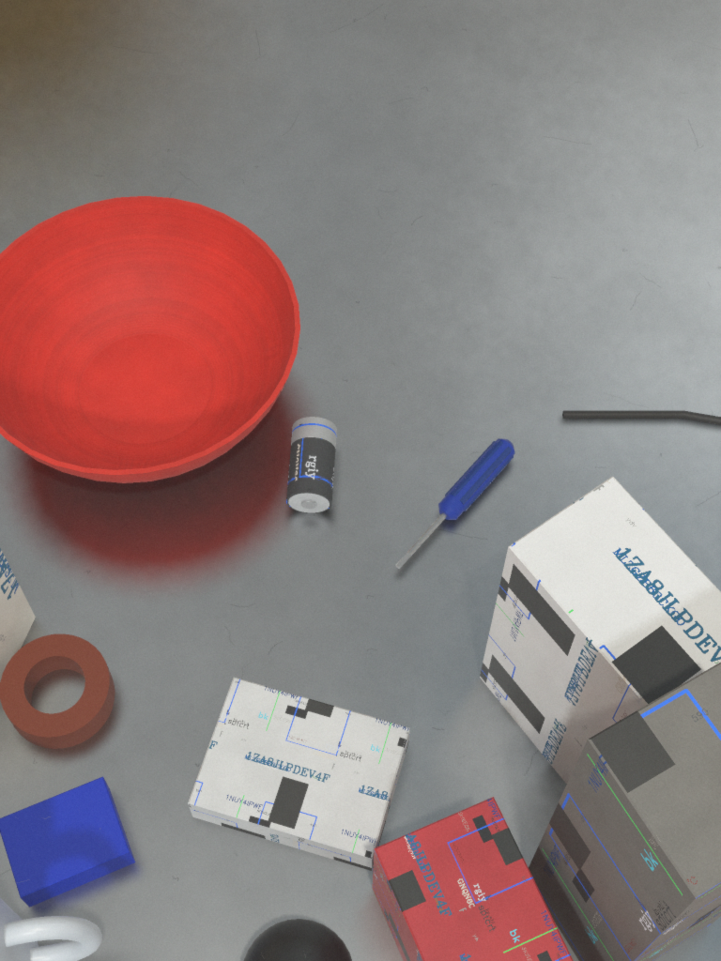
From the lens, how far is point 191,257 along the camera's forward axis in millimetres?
839

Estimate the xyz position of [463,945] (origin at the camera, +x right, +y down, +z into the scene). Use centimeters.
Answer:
(4.5, 20.2, 59.8)

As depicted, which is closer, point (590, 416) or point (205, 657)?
point (205, 657)

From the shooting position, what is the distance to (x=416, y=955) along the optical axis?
0.613 m

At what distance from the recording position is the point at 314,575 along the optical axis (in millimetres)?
773

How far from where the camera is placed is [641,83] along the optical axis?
3.141 ft

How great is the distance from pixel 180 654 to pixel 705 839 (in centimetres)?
34.3

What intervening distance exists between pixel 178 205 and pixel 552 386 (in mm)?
249

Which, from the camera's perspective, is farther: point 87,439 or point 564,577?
point 87,439

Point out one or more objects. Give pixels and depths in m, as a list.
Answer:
- box (300,772): 0.690 m
- screwdriver (468,487): 0.785 m

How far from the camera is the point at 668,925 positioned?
520 mm

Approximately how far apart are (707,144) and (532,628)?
44.7cm

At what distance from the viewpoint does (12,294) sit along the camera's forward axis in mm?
811

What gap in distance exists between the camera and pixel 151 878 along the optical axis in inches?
27.21

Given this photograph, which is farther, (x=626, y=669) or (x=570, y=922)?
(x=570, y=922)

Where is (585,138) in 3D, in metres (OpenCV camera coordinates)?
(0.152, -0.232, 0.932)

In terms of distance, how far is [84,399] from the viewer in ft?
2.705

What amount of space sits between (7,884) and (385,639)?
232 millimetres
